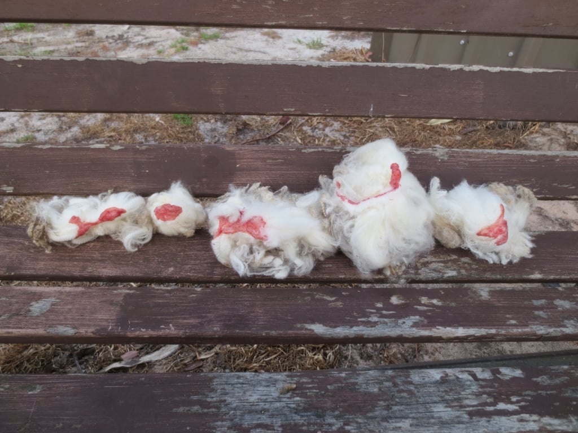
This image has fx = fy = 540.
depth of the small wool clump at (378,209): 70.8 centimeters
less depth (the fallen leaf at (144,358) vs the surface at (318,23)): the surface at (318,23)
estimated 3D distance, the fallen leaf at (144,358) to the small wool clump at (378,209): 49.2 centimeters
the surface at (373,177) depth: 73.8 centimeters
